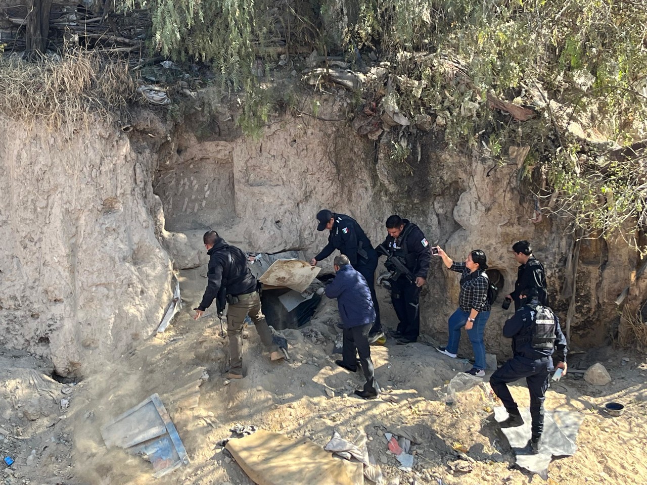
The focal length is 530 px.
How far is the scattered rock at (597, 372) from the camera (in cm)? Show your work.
Endpoints: (591, 365), (604, 385)
Actual size ≈ 30.0 cm
Size in the image = √((604 − 591)² + (385 − 365)²) = 24 px
Distance from the camera = focal length × actual size ÷ size in the image = 530 × 30.0 ÷ 24 = 662.5 cm
